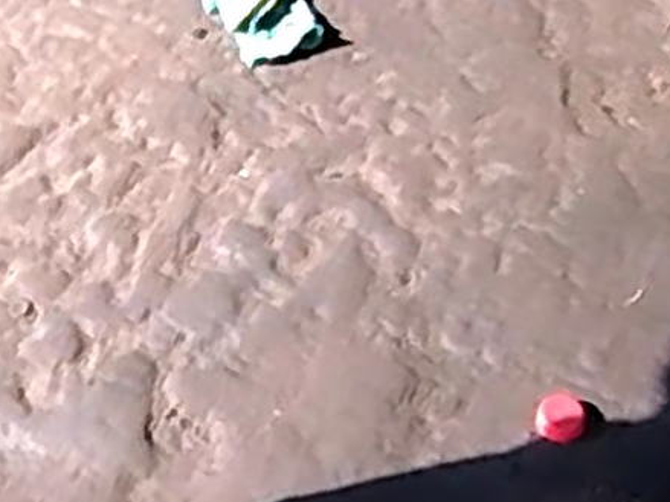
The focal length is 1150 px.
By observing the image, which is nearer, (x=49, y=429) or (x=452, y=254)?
(x=49, y=429)

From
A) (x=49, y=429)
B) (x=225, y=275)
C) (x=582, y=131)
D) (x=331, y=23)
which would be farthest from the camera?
(x=331, y=23)

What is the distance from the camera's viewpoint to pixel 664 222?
922 mm

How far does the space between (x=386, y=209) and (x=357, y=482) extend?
25.2 cm

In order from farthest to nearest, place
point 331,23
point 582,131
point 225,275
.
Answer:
point 331,23 → point 582,131 → point 225,275

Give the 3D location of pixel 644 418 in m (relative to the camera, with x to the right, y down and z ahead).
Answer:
(0.215, 0.116, 0.793)

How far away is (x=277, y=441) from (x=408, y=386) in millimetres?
103

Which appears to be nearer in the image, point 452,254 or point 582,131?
point 452,254

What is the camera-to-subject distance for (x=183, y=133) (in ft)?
3.25

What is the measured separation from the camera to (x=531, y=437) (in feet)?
2.55

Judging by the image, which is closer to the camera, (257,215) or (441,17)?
(257,215)

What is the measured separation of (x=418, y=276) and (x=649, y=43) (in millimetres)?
397

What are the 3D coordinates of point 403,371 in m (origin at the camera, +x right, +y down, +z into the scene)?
(0.049, 0.086, 0.819)

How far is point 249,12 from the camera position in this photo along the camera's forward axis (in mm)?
1096

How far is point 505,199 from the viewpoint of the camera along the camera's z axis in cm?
93.6

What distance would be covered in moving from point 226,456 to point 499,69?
0.47m

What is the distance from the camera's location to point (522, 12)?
1.11 metres

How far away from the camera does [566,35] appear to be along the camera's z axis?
110.8 cm

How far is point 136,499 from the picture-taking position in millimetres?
752

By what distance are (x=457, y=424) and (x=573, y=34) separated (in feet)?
1.58

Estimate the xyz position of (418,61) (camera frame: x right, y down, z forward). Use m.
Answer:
(0.078, -0.175, 1.063)

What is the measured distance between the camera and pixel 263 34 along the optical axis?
3.507ft

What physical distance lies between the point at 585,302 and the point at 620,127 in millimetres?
220
